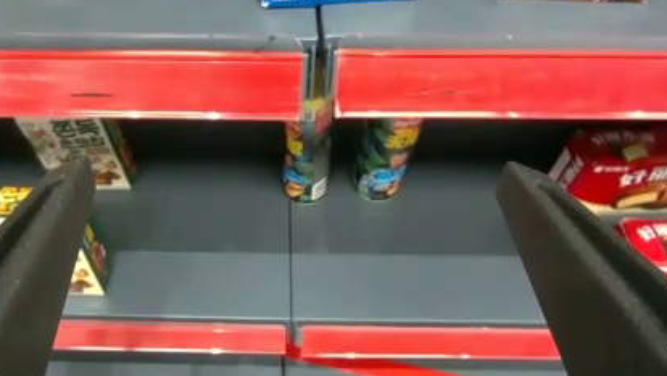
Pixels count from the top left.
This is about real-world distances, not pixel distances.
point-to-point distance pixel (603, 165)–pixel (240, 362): 64 cm
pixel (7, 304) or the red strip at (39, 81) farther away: the red strip at (39, 81)
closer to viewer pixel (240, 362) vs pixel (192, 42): pixel (192, 42)
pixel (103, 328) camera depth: 58 cm
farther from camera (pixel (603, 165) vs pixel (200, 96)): pixel (603, 165)
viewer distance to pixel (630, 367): 9 cm
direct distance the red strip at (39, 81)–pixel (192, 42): 10 cm
